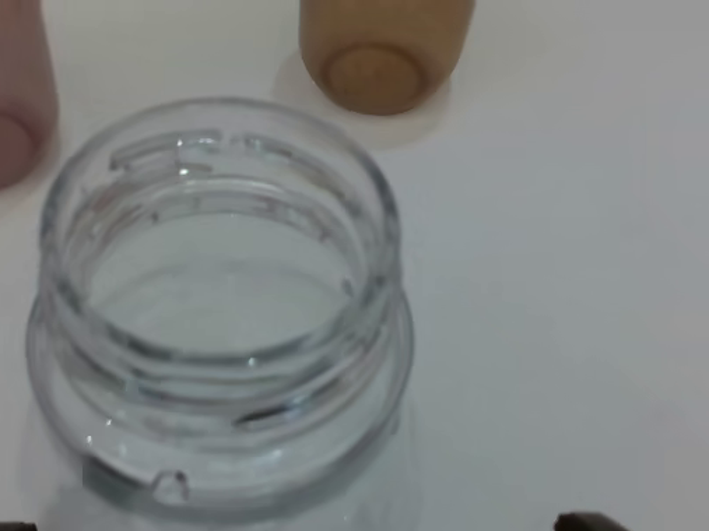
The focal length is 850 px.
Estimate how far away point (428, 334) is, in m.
0.28
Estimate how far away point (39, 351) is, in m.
0.26
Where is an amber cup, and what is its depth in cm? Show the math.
Pixel: (381, 49)
Edge pixels: (302, 57), (459, 57)
Apparent size = 459 - 302 = 157 px
Physical size ≈ 6.0 cm
Distance = focal length × physical size / apparent size = 850 × 6.0 / 157 = 32.5 cm
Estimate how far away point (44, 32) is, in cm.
29.6
